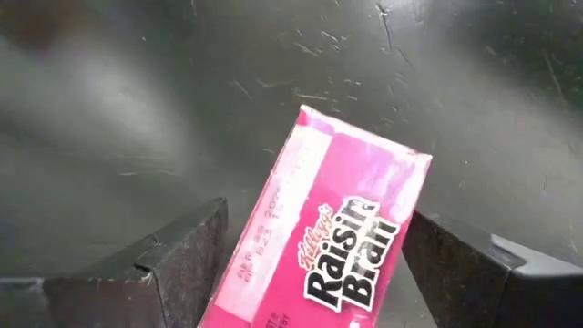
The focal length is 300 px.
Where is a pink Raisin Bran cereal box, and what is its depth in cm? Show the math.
Location: (306, 278)
Endpoints: (252, 216), (392, 272)
Size in the image = sqrt((392 - 252)**2 + (272 - 216)**2) = 151 px
Real size ~ 4.2 cm
Distance = focal length * real size / size in the image = 300 * 4.2 / 151 = 8.3 cm
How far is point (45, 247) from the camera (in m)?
0.206
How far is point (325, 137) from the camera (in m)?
0.089
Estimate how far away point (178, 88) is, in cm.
23.0
